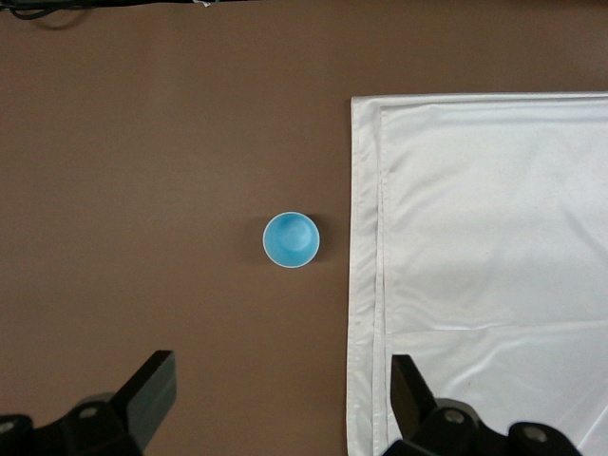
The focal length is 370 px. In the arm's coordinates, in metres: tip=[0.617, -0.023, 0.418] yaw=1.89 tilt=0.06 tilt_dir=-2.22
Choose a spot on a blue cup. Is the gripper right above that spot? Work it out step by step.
Blue cup: pixel (292, 239)
Where the gripper would land: (309, 260)
Gap right in the picture ≈ -0.027 m
Gap up in the picture ≈ 0.033 m
Picture right, in the arm's axes = (cos(yaw), sin(yaw)) = (cos(1.89), sin(1.89)) = (-0.314, 0.949)
Picture up, in the arm's axes = (-sin(yaw), cos(yaw)) = (-0.949, -0.314)
Move = gap right × picture right + gap up × picture up = -0.027 × (-0.314, 0.949) + 0.033 × (-0.949, -0.314) = (-0.023, -0.036) m
Target = tip + move = (0.617, -0.023) + (-0.023, -0.036) = (0.594, -0.059) m
Length of the move = √((-0.023)² + (-0.036)²) = 0.043 m
Lined up (within 0.02 m)? 0.043 ≥ 0.02, so no
